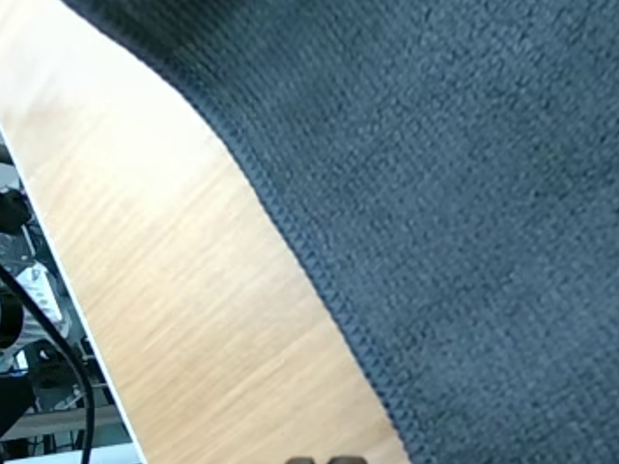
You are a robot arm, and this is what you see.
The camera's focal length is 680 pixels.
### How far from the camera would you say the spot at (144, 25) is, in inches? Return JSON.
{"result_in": 5.9}

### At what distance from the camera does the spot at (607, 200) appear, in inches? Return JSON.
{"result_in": 4.2}

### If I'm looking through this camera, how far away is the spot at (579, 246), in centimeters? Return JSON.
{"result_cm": 10.8}

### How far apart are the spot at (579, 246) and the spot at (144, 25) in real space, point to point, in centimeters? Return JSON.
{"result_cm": 9.9}

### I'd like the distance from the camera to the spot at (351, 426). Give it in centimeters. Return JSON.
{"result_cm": 14.9}

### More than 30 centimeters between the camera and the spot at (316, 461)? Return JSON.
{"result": false}

